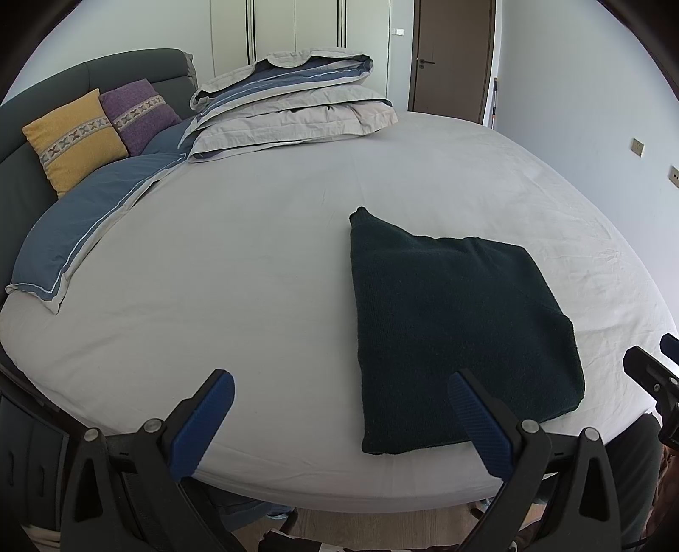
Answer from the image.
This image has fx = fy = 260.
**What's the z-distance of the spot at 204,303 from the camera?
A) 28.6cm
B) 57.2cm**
A

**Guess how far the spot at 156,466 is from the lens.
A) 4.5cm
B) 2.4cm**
A

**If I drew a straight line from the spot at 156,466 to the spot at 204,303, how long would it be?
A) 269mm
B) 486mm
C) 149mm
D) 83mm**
A

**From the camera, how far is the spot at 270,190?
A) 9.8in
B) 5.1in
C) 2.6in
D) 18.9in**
D

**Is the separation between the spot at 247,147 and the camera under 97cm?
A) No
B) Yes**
B

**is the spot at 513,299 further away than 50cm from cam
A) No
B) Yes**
A

